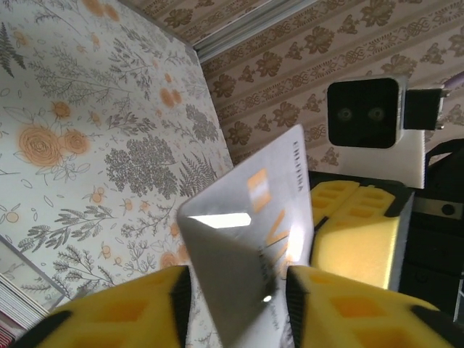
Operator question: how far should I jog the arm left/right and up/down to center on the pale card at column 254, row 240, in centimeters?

Right 0.4 centimetres and up 1.5 centimetres.

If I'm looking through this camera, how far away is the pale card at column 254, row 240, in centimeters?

8.9 centimetres.

